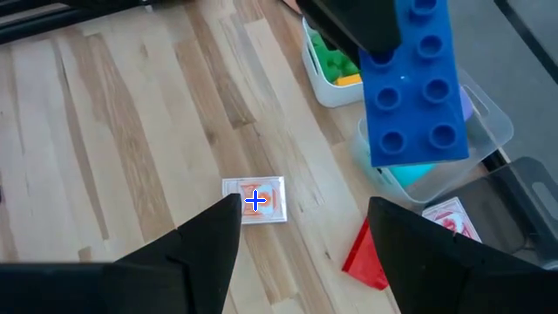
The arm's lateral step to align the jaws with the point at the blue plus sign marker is 5 cm to the left.
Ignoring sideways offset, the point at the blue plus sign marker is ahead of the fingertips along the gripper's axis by 27 cm.
